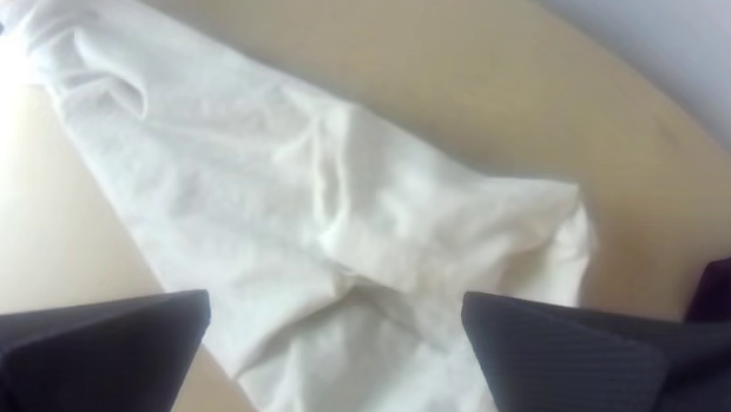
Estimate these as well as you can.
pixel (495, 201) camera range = 18.3 centimetres
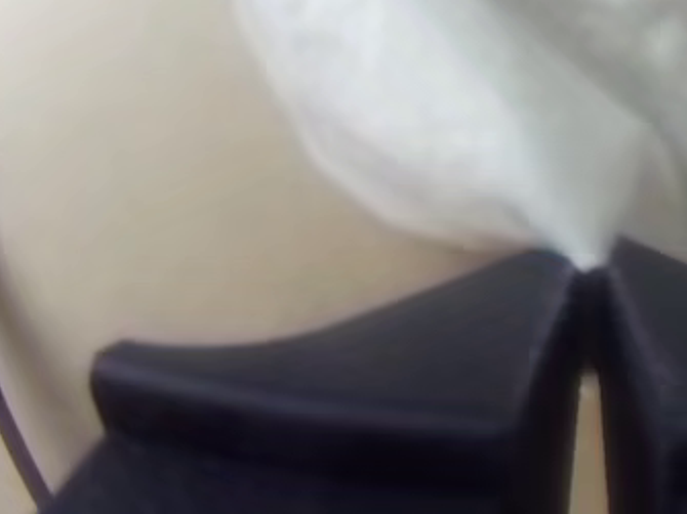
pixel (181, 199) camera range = 19.4 centimetres
